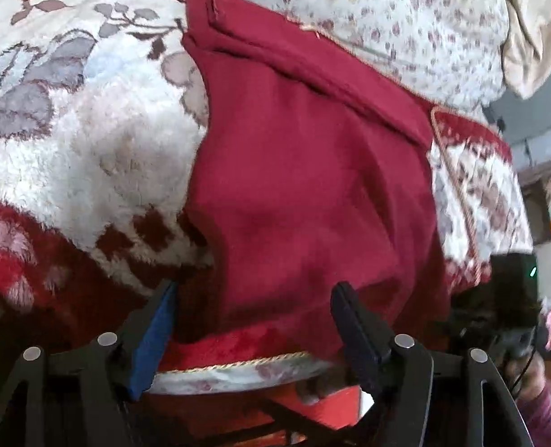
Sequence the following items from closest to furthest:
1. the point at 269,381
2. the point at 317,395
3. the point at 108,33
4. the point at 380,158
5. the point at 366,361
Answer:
the point at 366,361, the point at 108,33, the point at 269,381, the point at 380,158, the point at 317,395

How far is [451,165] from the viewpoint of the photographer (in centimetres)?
53.7

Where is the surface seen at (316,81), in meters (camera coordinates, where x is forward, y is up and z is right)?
(0.259, 0.147, 0.045)

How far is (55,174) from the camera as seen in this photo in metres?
0.121

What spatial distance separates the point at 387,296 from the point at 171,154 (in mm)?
226

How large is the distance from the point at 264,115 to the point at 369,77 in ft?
0.701

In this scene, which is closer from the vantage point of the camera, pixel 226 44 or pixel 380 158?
pixel 226 44

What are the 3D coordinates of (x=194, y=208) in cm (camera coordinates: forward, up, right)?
(16.7, 0.9, -5.0)

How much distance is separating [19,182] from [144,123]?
93mm

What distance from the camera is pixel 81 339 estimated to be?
0.387 ft

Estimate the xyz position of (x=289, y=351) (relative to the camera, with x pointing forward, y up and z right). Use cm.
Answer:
(21.9, -10.9, 1.3)

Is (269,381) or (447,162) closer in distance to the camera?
(269,381)

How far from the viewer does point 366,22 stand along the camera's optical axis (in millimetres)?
429

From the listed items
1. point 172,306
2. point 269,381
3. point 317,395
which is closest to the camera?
point 172,306

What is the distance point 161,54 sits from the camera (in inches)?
7.48

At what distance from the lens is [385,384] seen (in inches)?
2.49

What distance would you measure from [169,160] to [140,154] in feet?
0.065

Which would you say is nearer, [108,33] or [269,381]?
[108,33]

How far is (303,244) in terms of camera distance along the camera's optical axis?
0.637 ft

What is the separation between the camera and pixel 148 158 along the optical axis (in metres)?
0.163

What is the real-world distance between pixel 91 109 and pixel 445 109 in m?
0.771

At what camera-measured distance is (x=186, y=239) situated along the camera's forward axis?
6.60 inches

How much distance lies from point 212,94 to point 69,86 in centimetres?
11.1
